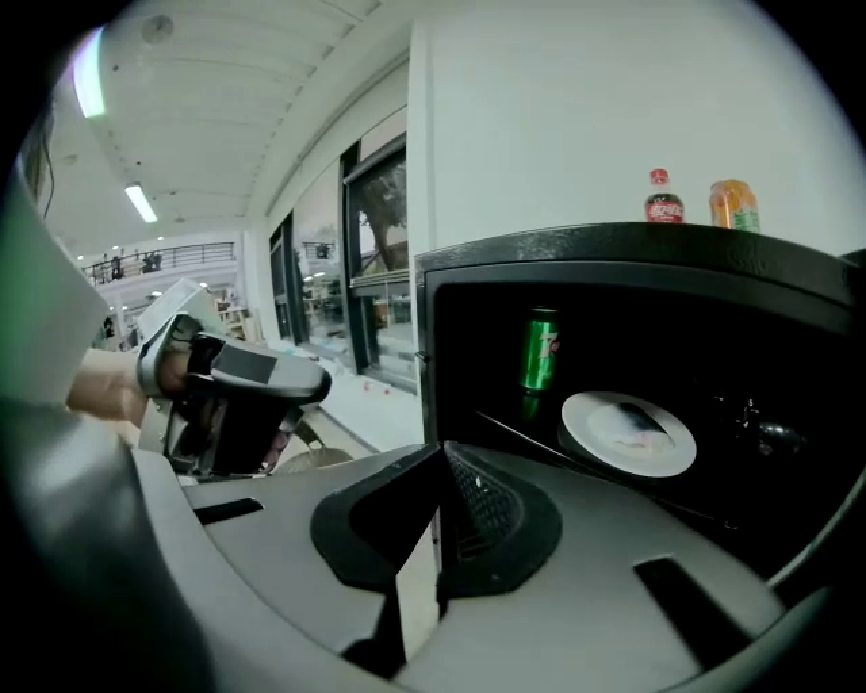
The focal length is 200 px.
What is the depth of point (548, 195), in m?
0.370
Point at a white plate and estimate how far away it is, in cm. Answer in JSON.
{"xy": [620, 429], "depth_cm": 15.1}
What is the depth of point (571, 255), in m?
0.093
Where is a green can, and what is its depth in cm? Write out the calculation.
Location: (543, 328)
Edge pixels: (524, 347), (556, 351)
Size in the image = √((556 - 524)² + (351 - 347)²) = 32 px
Physical size ≈ 4.2 cm
Distance from the camera = focal length · physical size / size in the image = 200 · 4.2 / 32 = 26.2 cm
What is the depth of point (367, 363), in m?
1.554
